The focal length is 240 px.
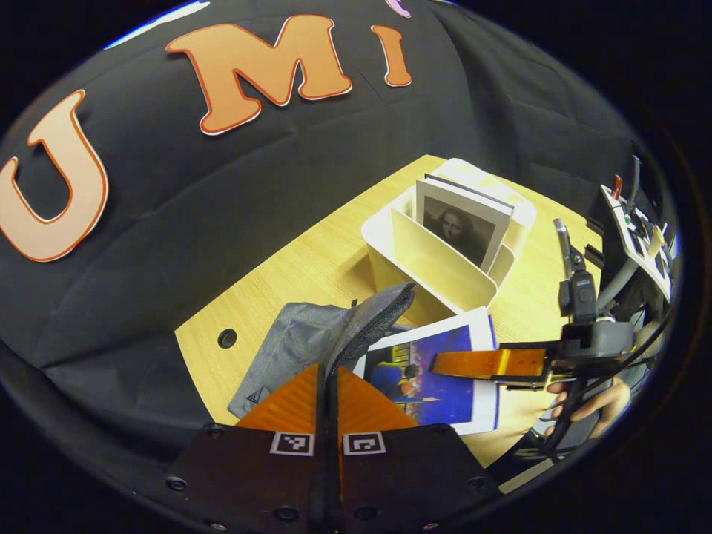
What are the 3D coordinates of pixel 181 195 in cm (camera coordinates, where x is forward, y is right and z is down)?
(33.7, -32.0, -15.8)

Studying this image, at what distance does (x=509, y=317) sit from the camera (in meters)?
0.43

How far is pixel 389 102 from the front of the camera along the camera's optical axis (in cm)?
57.9

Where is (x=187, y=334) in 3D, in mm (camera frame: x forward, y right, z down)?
(513, -462, 214)

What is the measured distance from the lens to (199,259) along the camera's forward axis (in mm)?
460

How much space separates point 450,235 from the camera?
409 millimetres

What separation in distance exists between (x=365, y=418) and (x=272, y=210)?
55.3 cm

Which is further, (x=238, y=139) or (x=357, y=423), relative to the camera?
(x=238, y=139)

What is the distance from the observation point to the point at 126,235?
0.28 meters

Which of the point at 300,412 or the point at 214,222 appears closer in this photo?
the point at 300,412

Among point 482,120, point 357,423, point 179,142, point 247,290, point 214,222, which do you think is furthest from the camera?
point 482,120

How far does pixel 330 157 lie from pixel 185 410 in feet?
3.07

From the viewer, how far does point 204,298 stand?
0.53m

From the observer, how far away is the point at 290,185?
52.7cm

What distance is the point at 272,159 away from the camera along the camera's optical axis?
0.44 metres

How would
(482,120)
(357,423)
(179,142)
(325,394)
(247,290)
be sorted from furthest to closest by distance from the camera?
(482,120) → (247,290) → (179,142) → (325,394) → (357,423)

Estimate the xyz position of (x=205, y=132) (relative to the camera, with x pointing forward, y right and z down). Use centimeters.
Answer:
(29.0, -25.2, -27.6)

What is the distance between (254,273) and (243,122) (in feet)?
1.45

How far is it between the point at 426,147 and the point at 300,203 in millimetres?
683

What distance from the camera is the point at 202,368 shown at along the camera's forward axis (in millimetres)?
449

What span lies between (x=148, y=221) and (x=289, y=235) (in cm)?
37.9

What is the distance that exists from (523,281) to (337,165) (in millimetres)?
589
